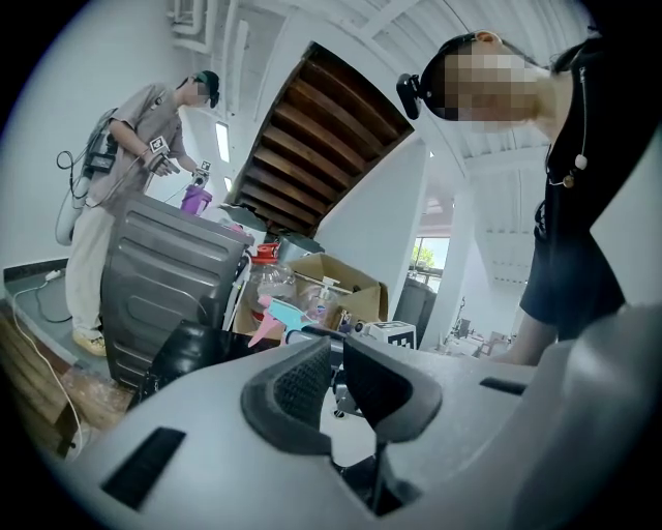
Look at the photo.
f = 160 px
From where the camera stands, is the spray bottle at <281, 314> or the surface at <325, 265> closer? It may not be in the frame, in which case answer "unknown". the spray bottle at <281, 314>
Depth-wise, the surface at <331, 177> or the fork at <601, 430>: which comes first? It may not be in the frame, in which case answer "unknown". unknown
